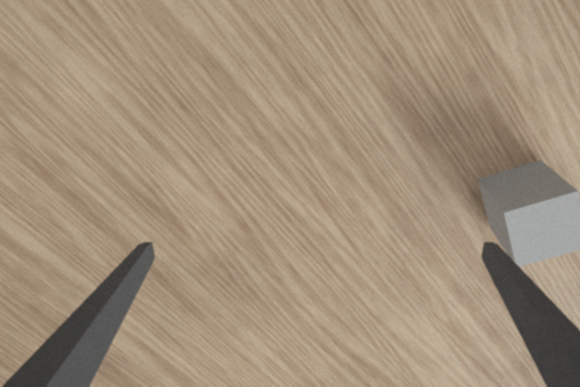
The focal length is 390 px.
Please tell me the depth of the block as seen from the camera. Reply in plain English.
Looking through the camera, the block is about 132 mm away.
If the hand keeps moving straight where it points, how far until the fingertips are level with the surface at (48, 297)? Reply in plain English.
In the pointing direction, the distance still to close between the jaws and the surface at (48, 297) is 66 mm.
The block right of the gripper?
Yes.
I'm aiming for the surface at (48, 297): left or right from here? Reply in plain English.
To bring the tool in line with the surface at (48, 297), nudge it left.
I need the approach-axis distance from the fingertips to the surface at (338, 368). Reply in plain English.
In the gripper's forward direction, the gap from the tips to the surface at (338, 368) measures 63 mm.
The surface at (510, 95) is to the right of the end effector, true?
Yes.
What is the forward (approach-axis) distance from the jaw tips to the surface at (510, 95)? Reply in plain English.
The forward offset of the surface at (510, 95) from the gripper's fingertips along the tool axis is 64 mm.
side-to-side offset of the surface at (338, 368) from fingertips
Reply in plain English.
To be in line with the surface at (338, 368), the fingertips should slide 10 mm right.
